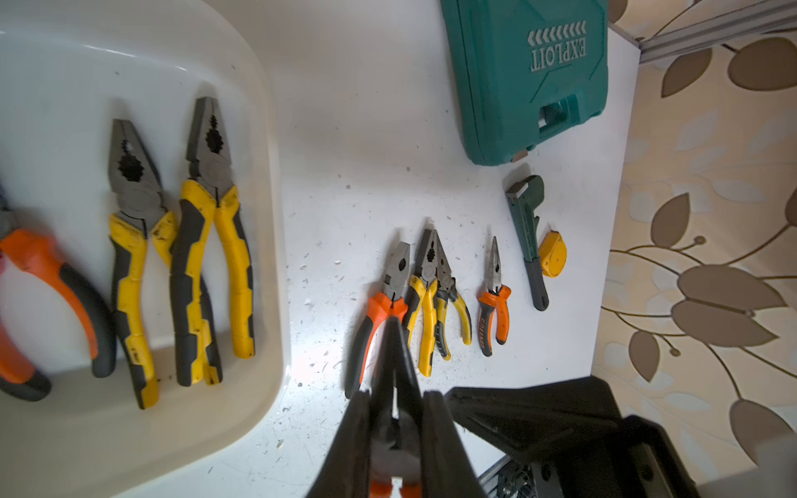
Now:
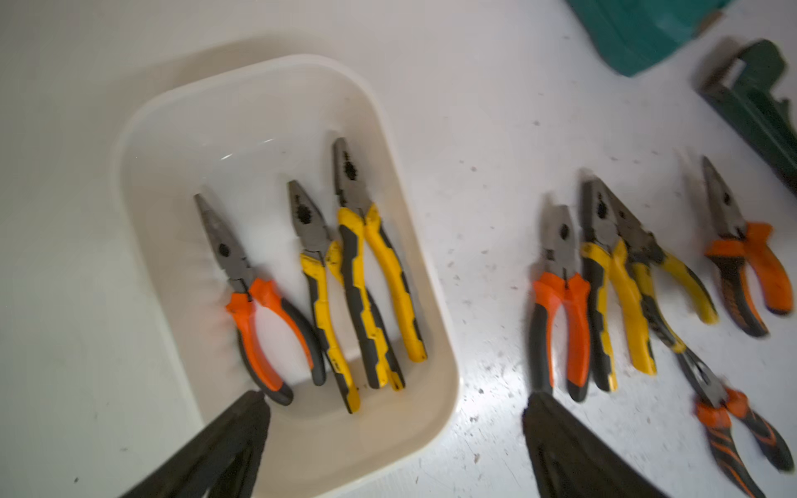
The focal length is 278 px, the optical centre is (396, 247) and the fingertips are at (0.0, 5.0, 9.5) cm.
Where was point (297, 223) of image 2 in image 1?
[115, 176]
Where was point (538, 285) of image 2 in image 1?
[372, 301]
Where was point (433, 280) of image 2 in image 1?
[281, 279]
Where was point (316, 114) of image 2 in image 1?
[190, 56]
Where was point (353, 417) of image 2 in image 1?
[144, 412]
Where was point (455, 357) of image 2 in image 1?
[284, 354]
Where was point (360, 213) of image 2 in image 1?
[214, 193]
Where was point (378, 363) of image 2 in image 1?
[196, 360]
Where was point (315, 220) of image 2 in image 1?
[148, 180]
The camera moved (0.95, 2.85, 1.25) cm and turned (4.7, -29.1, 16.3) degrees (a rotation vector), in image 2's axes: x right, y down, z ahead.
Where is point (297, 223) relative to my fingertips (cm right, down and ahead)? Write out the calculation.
Match in image 1: (115, 176)
Lens distortion: small
Without the rotation = (115, 176) rotated by (-4.7, 29.1, -16.3) degrees = (312, 258)
Parallax in y = 258 - 223 = 35 px
Pixels from centre = 258 - 247 = 11 px
Depth = (focal length * move down - pixels from centre * move ahead) / parallax = (278 * 2.85 - 11 * 1.25) / 35 = (792.3 - 13.75) / 35 = 778.55 / 35 = 22.2 cm
Right of the camera ~ -7.9 cm
Down from the camera ~ -1.7 cm
Offset = (right, down, depth) - fingertips = (-7.9, -1.7, 22.2) - (0.0, 5.0, 9.5) = (-7.9, -6.7, 12.7) cm
If I closed now, would that point be between the fingertips? no
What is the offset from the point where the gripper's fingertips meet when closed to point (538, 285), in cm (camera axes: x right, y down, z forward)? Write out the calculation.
Match in image 1: (372, 301)
Lens distortion: small, but non-square pixels can throw off triangulation
Depth by eye ~ 23.9 cm
Right of the camera ~ 12.2 cm
Down from the camera ~ 3.1 cm
Offset = (right, down, depth) - fingertips = (12.2, 3.1, 23.9) - (0.0, 5.0, 9.5) = (12.2, -1.9, 14.4) cm
If I closed now, would that point be between the fingertips? no
